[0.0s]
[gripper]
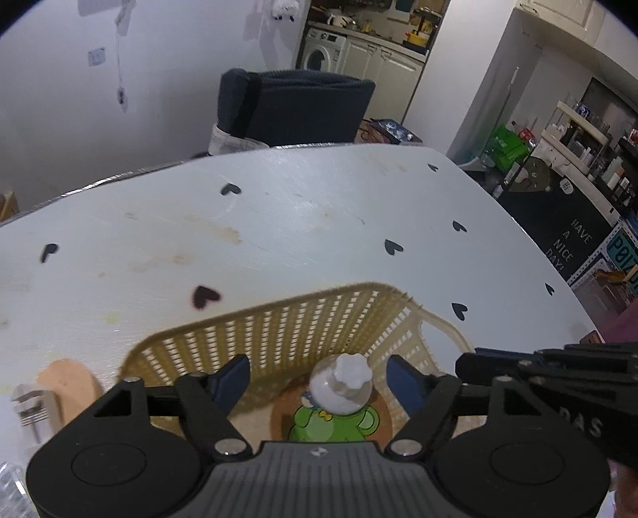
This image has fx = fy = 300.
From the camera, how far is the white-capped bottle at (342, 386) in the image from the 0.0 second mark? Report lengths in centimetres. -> 19.9 cm.
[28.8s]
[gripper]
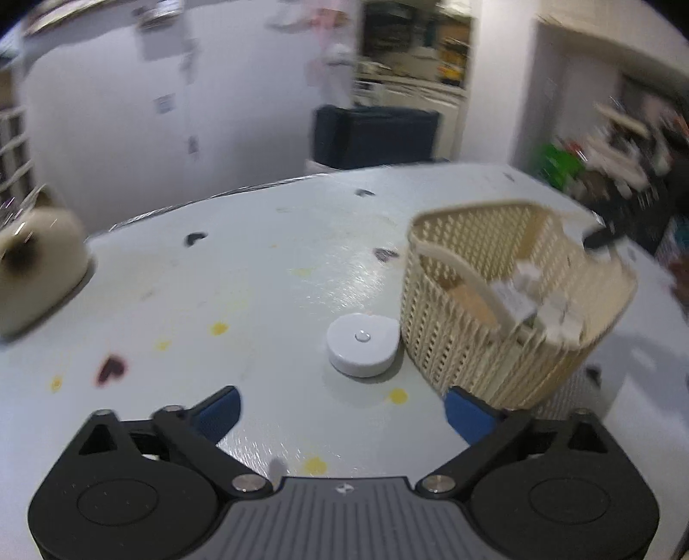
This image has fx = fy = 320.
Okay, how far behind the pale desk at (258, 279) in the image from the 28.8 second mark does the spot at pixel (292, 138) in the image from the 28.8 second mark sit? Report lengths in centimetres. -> Around 69.1 cm, I think.
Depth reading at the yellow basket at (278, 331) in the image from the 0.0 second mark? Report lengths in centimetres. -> I'd say 18.2 cm.
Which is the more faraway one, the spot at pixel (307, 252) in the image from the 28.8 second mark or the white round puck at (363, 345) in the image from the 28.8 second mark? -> The spot at pixel (307, 252) in the image from the 28.8 second mark, by depth.
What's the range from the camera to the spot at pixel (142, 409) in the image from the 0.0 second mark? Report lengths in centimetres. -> Approximately 6.9 cm.
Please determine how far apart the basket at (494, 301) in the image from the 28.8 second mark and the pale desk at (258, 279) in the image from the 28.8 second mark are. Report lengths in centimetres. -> Roughly 22.1 cm.
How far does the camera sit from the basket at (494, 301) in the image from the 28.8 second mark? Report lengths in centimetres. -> Roughly 13.5 cm from the viewpoint.
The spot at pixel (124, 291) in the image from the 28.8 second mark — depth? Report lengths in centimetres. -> That's 27.2 cm.
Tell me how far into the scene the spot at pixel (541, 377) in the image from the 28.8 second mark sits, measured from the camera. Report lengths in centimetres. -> Around 14.3 cm.
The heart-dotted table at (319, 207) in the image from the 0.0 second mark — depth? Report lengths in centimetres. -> The camera is 37.8 cm from the heart-dotted table at (319, 207) in the image from the 0.0 second mark.
